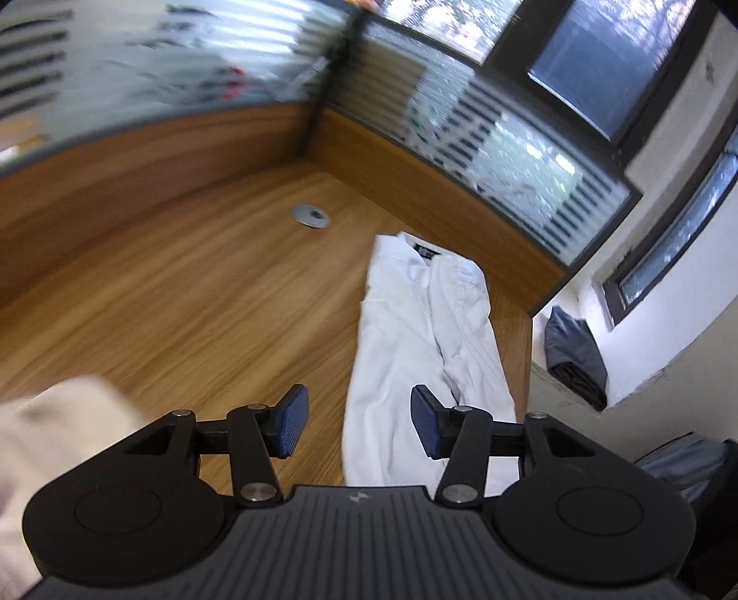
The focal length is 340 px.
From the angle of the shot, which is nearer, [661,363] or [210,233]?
[210,233]

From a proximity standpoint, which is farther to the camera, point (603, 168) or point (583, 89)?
point (583, 89)

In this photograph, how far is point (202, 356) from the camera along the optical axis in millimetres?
305

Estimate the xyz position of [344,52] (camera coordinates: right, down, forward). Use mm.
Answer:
(-44, -475, 521)

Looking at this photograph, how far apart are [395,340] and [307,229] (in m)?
0.227

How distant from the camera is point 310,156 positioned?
2.144ft

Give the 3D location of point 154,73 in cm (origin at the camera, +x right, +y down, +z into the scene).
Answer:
(-24.1, -26.2, 26.6)

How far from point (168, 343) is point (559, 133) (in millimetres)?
645

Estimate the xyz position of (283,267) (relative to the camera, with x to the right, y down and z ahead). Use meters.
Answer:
(-0.108, -0.049, 0.435)

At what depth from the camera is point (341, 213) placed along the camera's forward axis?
0.584 m

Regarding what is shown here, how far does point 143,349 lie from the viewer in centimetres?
27.8

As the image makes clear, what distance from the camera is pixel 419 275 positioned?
0.497 m

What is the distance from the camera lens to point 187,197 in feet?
1.463

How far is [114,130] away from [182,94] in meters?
0.107

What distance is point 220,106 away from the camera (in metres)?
0.399

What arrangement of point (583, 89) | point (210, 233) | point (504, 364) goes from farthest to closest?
point (583, 89), point (504, 364), point (210, 233)

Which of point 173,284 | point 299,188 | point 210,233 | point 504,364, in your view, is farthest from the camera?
point 299,188

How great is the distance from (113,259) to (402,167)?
1.647 ft

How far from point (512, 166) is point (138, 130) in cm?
57.6

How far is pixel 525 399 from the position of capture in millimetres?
468

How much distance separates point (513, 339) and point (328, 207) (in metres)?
0.394

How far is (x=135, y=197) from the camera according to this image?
35.8cm

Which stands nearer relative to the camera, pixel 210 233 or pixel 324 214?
pixel 210 233
